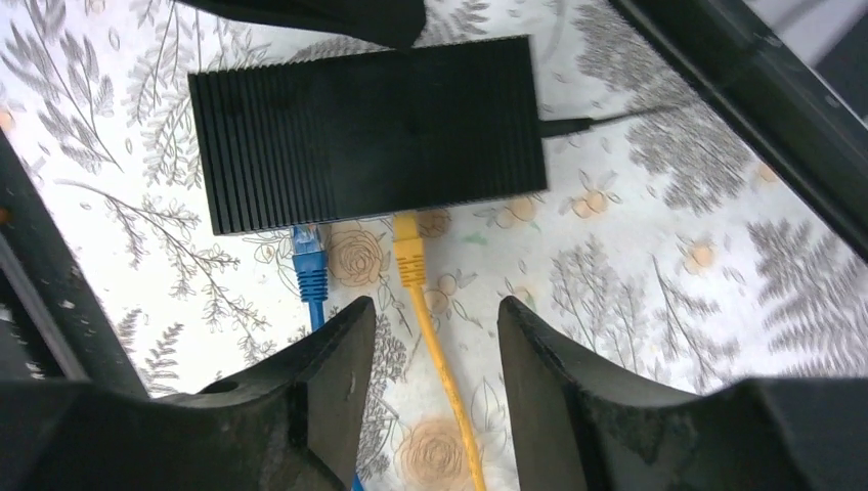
Input: Comparing the blue plug at pixel x=309, y=261 with the thin black power lead, which one lies closer to the fingertips of the gripper?
Output: the blue plug
Input: Euclidean distance to the gripper's fingertips: which is larger, that of the yellow plug at pixel x=407, y=251 or that of the switch? Name the object.
Output: the switch
